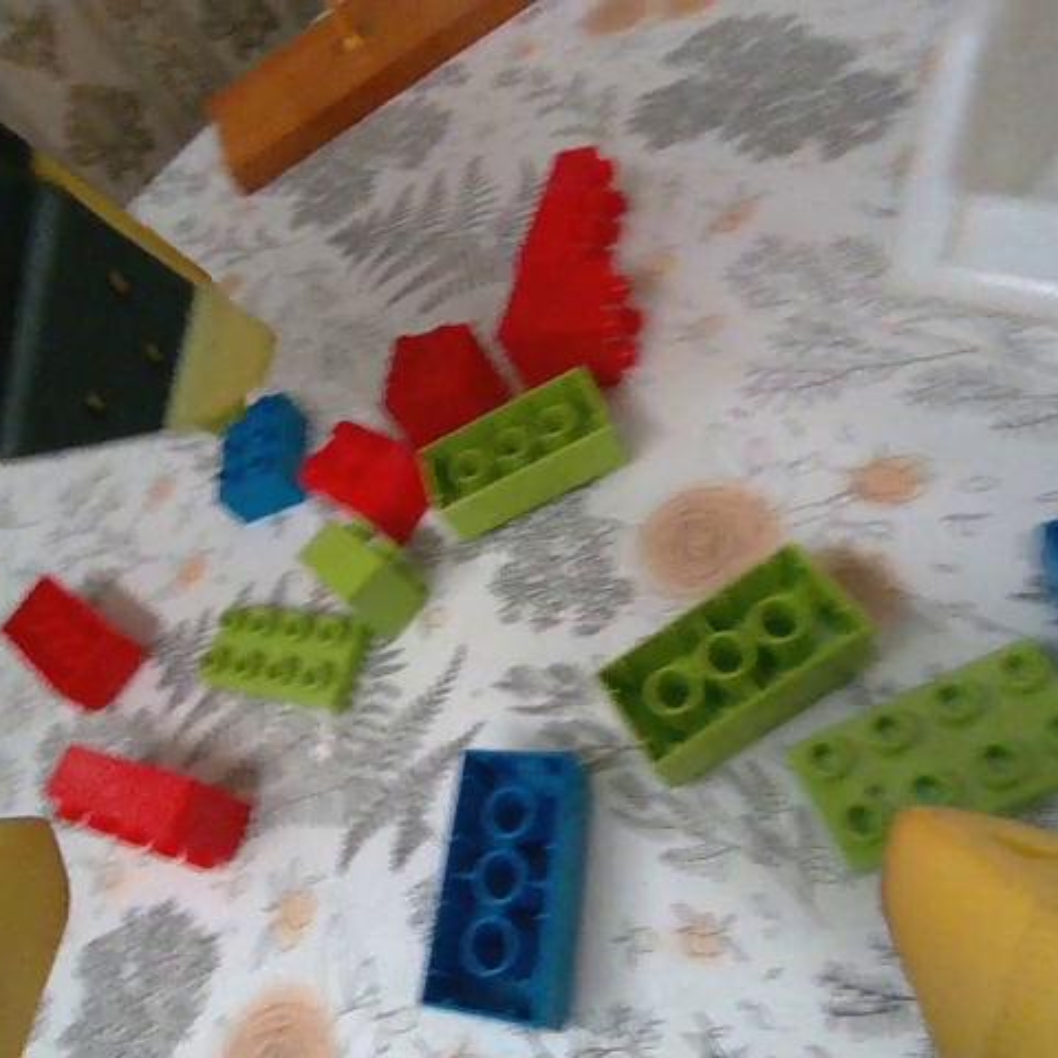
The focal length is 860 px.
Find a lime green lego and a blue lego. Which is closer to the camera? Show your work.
Lime green lego: pixel (549, 441), depth ≈ 28.6 cm
Blue lego: pixel (514, 869), depth ≈ 22.3 cm
Depths: 22.3 < 28.6
Closer to the camera: blue lego
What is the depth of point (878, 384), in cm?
26.5
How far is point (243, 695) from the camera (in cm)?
31.3
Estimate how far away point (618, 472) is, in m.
0.29
